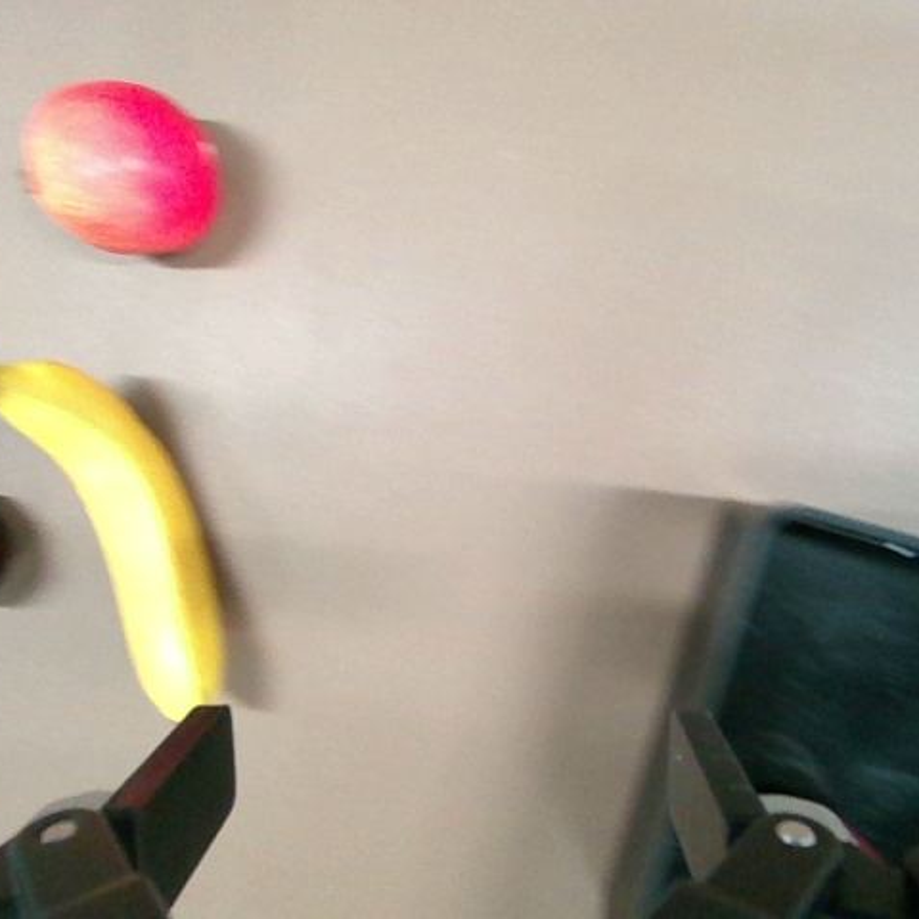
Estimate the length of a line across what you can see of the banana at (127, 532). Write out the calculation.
Actual size ≈ 16.9 cm
Endpoints: (6, 366), (223, 663)
Size in pixels = √((223 - 6)² + (663 - 366)²) = 368 px
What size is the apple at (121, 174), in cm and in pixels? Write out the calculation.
Actual size ≈ 7.0 cm
Endpoints: (121, 83), (121, 251)
Size in pixels = 251 - 83 = 168 px
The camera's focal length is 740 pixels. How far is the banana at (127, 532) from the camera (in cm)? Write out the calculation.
Depth = focal length × actual size / size in pixels = 740 × 16.9 / 368 = 34.0 cm
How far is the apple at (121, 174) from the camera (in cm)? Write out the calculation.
Depth = focal length × actual size / size in pixels = 740 × 7.0 / 168 = 30.8 cm
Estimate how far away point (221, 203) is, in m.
0.375
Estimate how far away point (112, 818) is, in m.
0.113
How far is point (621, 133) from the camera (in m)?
0.351
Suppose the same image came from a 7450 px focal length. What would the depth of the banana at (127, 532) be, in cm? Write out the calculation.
Depth = focal length × actual size / size in pixels = 7450 × 16.9 / 368 = 342.1 cm
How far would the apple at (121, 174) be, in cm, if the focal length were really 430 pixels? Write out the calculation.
Depth = focal length × actual size / size in pixels = 430 × 7.0 / 168 = 17.9 cm
